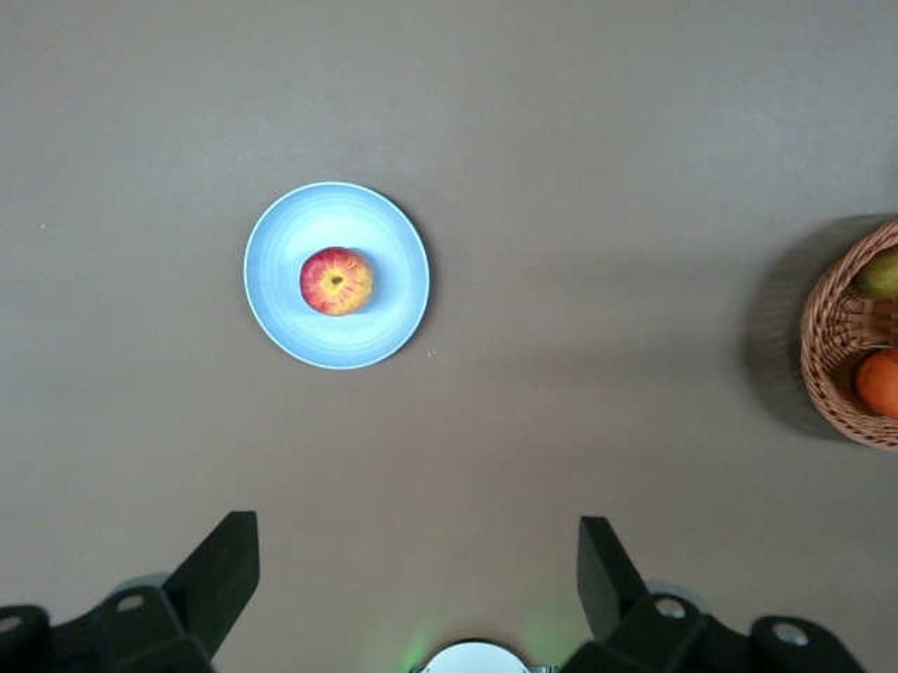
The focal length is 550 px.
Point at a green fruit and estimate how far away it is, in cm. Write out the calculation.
Position in the image: (877, 279)
Opposite edges: (877, 254), (877, 299)
Span in pixels = 299 - 254 = 45 px
True span ≈ 4.4 cm
Depth = focal length · true span / span in pixels = 550 · 4.4 / 45 = 53.8 cm
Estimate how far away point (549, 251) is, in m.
0.581
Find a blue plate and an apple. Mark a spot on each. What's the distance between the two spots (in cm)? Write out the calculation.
Blue plate: at (319, 216), depth ≈ 57.8 cm
Apple: at (334, 276), depth ≈ 53.1 cm
Offset across the image ≈ 7.5 cm
Depth offset = 57.8 - 53.1 = 4.7 cm
Straight-line distance = √(offset across the image² + depth offset²) = √(7.5² + 4.7²) = 8.9 cm
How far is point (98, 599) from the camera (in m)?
0.719
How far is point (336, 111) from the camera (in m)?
0.558
